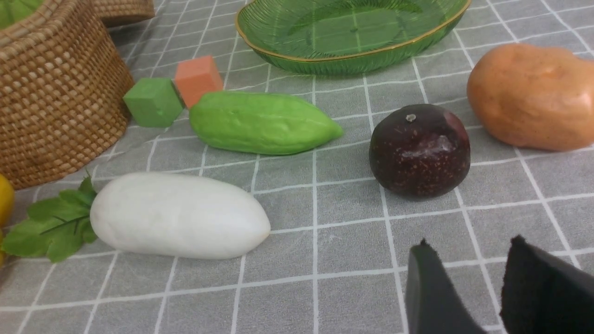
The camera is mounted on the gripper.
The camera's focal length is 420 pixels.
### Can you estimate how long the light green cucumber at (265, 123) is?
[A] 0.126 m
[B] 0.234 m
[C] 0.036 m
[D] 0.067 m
[A] 0.126 m

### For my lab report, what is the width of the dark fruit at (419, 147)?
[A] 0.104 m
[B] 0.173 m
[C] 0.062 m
[C] 0.062 m

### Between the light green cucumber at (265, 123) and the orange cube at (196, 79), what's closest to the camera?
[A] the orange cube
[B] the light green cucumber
[B] the light green cucumber

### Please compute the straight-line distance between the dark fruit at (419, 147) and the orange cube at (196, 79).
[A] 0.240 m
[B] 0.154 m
[A] 0.240 m

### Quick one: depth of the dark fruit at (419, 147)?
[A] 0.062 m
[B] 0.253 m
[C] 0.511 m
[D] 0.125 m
[B] 0.253 m

